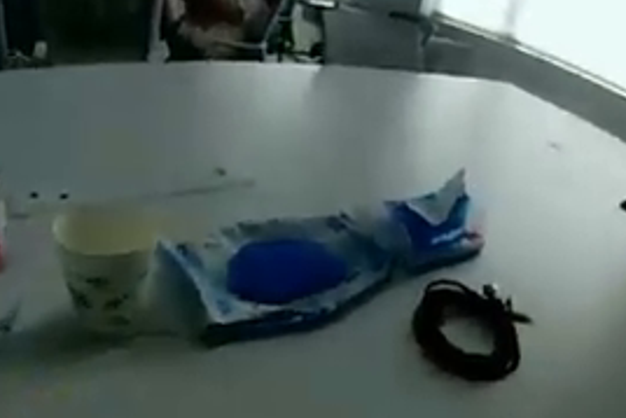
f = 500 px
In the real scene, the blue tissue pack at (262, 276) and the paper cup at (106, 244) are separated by 0.142 m, point to point.
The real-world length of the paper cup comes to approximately 0.092 m.
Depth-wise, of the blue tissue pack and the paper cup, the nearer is the paper cup.
